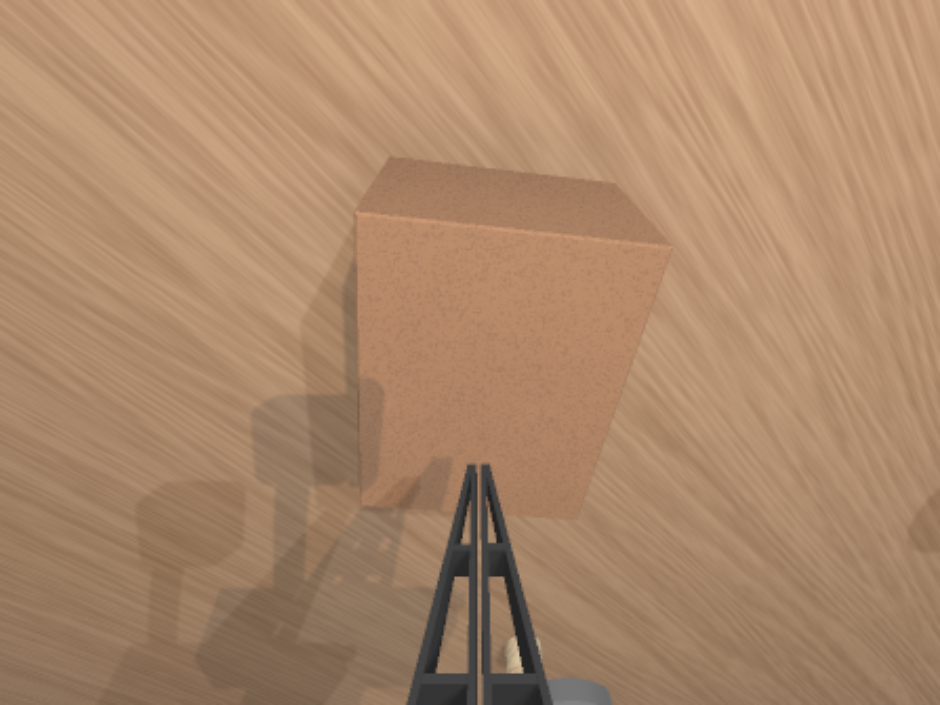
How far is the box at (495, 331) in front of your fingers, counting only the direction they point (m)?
Around 0.035 m.
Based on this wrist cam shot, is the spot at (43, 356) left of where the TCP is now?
Yes.
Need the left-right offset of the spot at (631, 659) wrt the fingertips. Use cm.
Right by 13.0 cm.
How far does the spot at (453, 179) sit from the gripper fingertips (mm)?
Around 99 mm.
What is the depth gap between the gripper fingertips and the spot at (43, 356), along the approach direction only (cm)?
Around 10.1 cm.
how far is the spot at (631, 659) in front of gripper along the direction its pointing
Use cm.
Around 10.3 cm.
